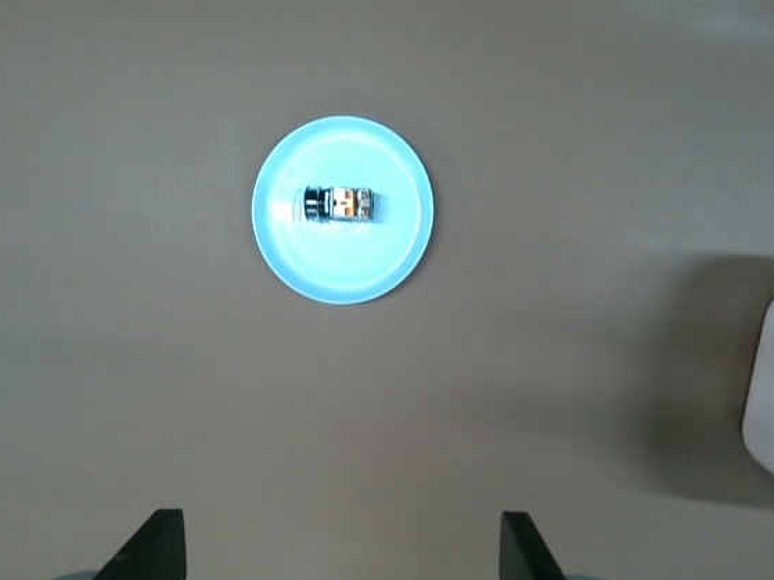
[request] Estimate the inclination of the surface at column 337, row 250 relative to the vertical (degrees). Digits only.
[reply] 89
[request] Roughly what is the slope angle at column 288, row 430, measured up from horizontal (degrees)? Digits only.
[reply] 0
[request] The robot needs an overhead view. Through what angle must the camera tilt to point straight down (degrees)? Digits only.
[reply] 6
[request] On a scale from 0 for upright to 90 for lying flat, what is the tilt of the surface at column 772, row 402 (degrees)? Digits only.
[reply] 9
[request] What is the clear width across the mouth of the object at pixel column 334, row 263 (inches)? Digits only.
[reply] 6.7
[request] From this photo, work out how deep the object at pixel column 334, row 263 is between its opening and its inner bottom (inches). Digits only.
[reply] 0.4
